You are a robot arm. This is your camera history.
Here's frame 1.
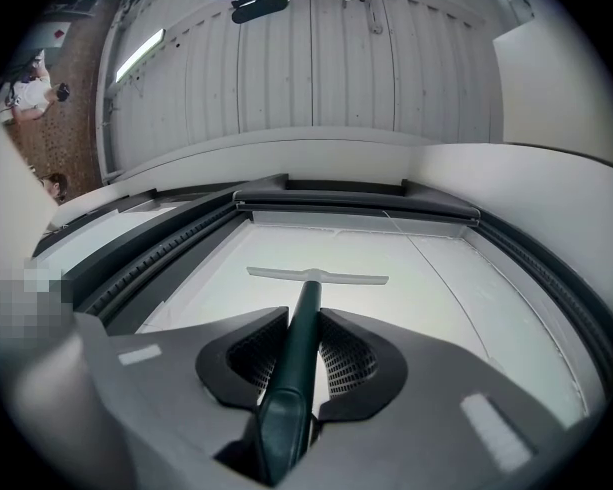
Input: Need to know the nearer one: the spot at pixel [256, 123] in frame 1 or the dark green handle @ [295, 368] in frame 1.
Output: The dark green handle @ [295, 368] in frame 1.
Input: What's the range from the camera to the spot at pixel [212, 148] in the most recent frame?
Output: Roughly 41.8 inches.
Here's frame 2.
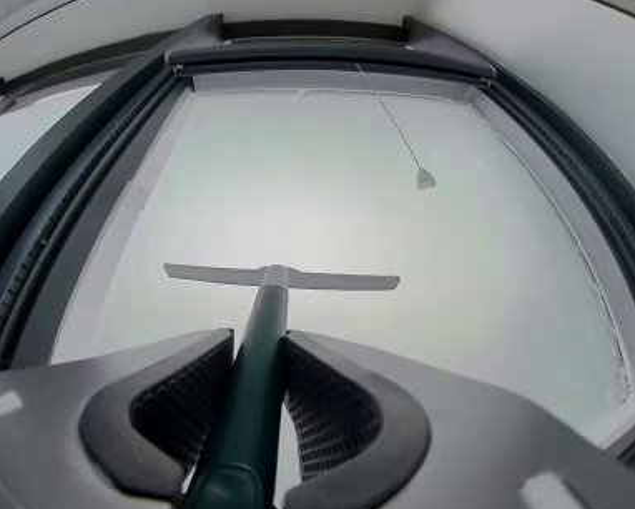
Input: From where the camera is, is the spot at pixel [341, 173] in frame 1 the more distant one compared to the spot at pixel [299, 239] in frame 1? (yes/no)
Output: Yes.
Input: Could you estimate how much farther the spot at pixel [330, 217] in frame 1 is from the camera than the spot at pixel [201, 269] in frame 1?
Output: It's 5.3 inches deeper.
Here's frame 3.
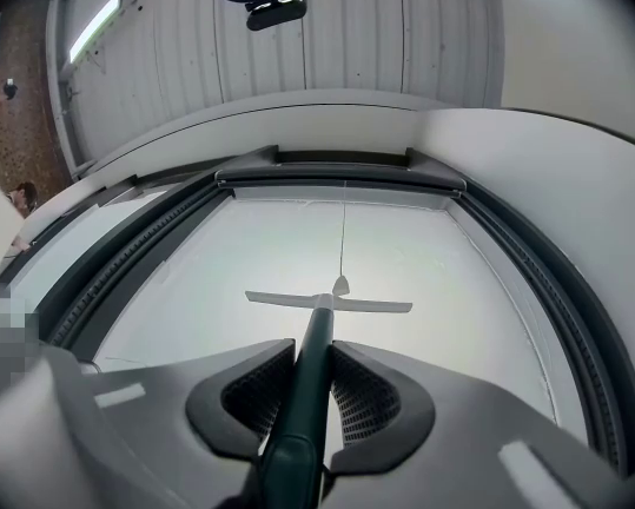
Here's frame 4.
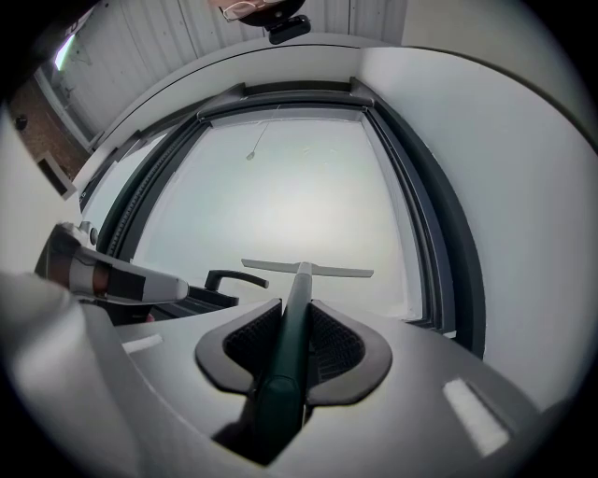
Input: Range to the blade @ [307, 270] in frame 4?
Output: Roughly 6.2 inches.
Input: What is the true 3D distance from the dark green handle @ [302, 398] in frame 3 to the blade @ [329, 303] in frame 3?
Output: About 3.7 inches, straight-line.
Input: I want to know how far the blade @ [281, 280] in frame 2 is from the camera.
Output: 6.3 inches from the camera.
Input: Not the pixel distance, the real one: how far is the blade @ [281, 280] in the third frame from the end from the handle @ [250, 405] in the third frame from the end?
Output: Around 3.5 inches.
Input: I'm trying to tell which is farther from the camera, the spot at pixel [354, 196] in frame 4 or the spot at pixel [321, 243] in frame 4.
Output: The farther one is the spot at pixel [354, 196] in frame 4.
